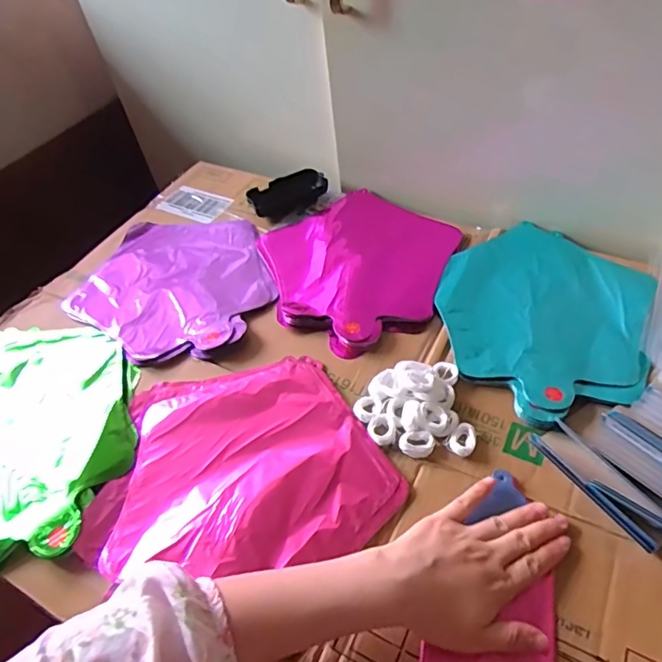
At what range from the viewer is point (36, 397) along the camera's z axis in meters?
0.54

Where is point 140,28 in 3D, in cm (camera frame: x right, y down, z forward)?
(-39.9, -63.6, 108.7)

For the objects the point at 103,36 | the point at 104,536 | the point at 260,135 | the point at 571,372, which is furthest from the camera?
the point at 260,135

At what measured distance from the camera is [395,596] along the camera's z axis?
13.10 inches

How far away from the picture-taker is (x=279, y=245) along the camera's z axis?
2.219 feet

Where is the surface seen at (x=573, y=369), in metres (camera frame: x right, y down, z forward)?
(0.229, 0.037, 0.489)

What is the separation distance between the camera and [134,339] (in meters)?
0.58

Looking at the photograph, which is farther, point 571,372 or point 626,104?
point 626,104

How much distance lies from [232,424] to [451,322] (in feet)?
0.82

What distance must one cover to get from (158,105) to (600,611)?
1201mm

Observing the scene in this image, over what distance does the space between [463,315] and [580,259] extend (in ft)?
0.55

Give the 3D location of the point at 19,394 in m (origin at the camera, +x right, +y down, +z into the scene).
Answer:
(-0.324, 0.066, 0.539)

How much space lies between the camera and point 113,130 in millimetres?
1070

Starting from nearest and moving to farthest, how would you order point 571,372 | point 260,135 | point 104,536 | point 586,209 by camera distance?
point 104,536, point 571,372, point 586,209, point 260,135

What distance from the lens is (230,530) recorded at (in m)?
0.42

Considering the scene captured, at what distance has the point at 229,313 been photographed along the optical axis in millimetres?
591

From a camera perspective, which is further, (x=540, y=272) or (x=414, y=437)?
(x=540, y=272)

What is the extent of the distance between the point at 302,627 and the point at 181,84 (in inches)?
48.14

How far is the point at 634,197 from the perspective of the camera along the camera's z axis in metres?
0.64

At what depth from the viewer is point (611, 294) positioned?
554mm

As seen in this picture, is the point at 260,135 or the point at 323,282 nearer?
the point at 323,282

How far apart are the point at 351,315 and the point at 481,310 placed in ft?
0.46

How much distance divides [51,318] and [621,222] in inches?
29.31
